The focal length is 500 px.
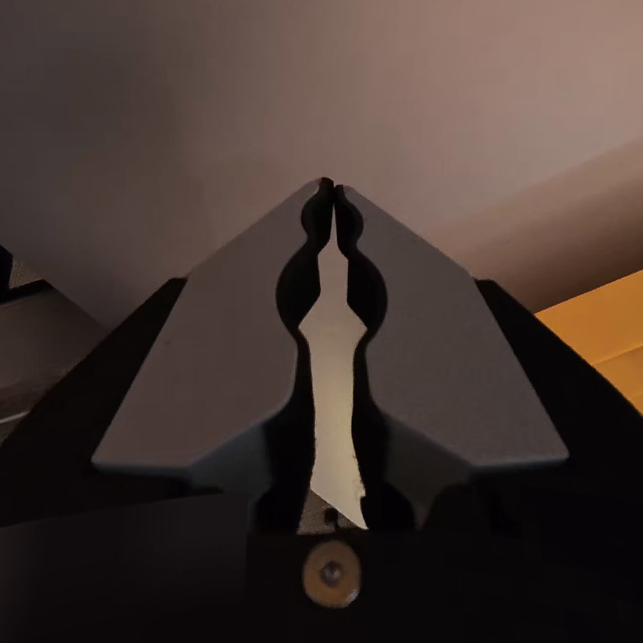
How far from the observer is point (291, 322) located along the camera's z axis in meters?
0.10

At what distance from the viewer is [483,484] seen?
0.220 feet

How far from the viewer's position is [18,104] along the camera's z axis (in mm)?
180

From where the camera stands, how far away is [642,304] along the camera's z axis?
30.9cm

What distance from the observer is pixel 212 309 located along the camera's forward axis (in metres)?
0.09

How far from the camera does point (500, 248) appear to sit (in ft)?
0.94

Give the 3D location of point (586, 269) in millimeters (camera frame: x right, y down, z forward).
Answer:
(173, -38, 315)

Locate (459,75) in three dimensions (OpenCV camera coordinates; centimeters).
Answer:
(6.0, -10.8, 19.6)

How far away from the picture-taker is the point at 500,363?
80mm

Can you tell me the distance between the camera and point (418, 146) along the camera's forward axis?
0.729 feet

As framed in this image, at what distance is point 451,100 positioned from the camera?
0.20 m

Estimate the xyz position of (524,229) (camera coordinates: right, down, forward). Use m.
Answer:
(0.119, -0.057, 0.278)
